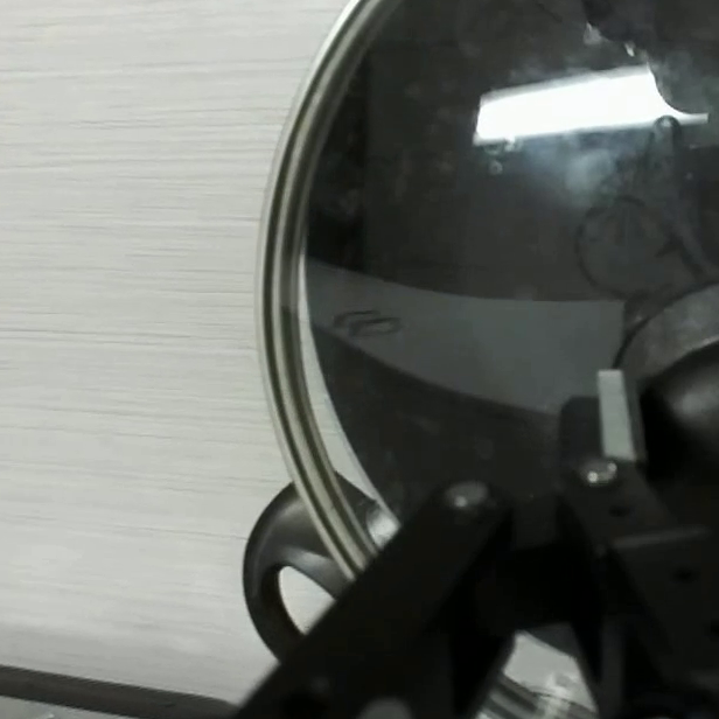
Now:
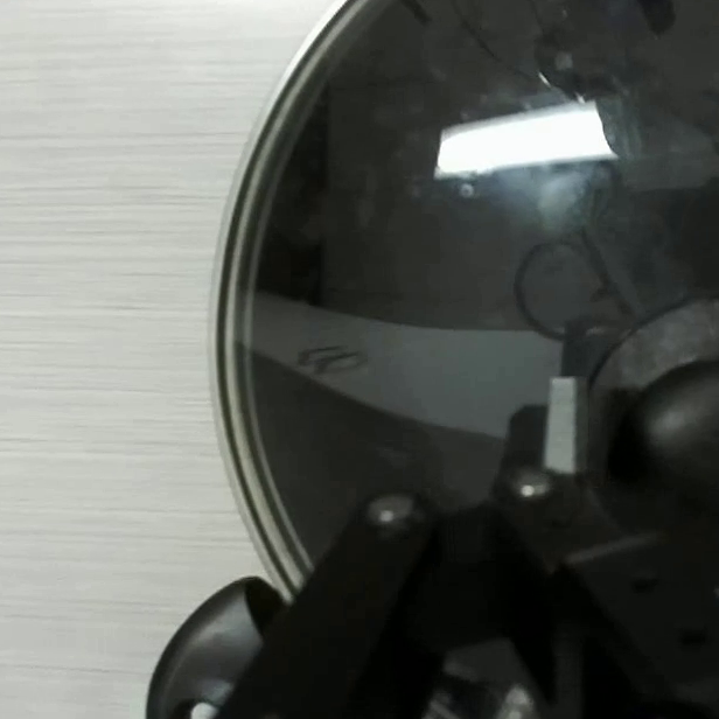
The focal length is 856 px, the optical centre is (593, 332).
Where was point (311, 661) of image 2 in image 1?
on the gripper
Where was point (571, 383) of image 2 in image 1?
moved
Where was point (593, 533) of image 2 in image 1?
on the gripper
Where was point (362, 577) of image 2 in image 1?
on the gripper
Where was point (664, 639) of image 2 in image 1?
on the gripper
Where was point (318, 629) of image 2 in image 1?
on the gripper
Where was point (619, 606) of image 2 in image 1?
on the gripper
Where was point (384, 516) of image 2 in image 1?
on the gripper
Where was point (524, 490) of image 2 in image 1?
on the gripper
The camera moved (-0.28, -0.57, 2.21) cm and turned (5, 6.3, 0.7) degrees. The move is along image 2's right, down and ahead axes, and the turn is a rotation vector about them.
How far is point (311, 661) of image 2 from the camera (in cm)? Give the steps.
Match in image 1: it moves with the camera, so can't triangulate
Depth by eye ≈ 8.8 cm
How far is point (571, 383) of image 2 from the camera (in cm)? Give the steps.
Match in image 1: it moved, so can't triangulate
Depth by eye ≈ 15.9 cm
